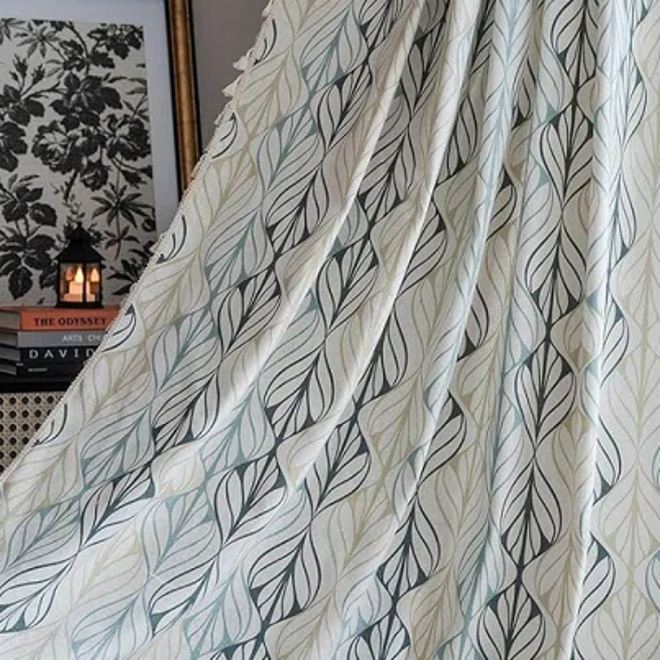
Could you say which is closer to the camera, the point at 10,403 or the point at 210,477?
the point at 210,477

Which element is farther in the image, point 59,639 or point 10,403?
point 10,403

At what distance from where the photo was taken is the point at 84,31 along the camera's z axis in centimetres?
375

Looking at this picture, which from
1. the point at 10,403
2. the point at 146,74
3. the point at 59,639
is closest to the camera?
the point at 59,639

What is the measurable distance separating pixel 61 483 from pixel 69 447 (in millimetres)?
63

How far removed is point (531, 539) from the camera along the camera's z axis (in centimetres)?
253

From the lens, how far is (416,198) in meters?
2.61

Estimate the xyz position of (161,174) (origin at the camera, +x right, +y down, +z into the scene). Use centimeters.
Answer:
(-39, -36, 381)

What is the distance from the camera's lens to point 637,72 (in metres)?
2.61

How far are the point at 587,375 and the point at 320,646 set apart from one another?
1.91 ft

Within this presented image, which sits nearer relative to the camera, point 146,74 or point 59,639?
point 59,639

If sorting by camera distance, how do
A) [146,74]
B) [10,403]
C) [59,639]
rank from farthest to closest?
1. [146,74]
2. [10,403]
3. [59,639]

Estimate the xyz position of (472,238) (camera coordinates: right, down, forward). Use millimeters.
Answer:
(223, -143, 2592)

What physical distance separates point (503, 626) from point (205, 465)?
1.74 feet

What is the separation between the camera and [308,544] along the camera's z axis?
8.49ft

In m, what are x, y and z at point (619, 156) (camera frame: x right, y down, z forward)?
(0.45, -0.27, 2.57)

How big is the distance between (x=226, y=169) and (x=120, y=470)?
56cm

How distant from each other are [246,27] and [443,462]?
1666 millimetres

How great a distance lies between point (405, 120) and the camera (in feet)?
8.88

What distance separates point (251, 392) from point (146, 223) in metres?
1.24

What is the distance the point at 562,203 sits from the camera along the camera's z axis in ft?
8.52

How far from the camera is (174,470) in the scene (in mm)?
2562

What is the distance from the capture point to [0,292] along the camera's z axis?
12.0 feet
